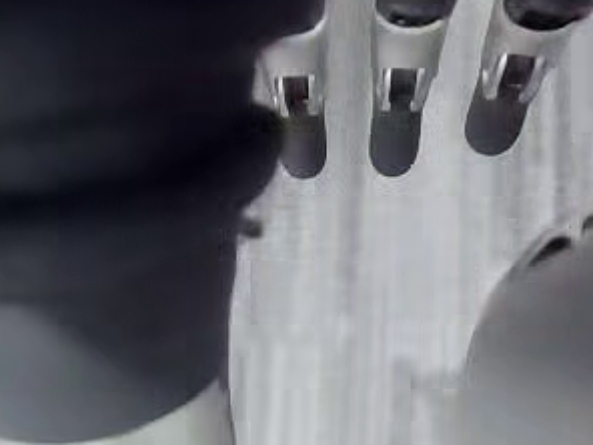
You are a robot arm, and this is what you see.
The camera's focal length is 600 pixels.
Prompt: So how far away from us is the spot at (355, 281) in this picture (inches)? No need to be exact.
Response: ~28 in.

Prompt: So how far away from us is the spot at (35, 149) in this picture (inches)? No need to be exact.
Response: ~2 in.

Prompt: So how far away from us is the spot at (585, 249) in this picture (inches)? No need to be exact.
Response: ~4 in.

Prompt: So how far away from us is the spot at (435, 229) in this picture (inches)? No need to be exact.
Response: ~27 in.

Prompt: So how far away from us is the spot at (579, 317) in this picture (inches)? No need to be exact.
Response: ~3 in.

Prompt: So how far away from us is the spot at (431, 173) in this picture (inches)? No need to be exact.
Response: ~28 in.

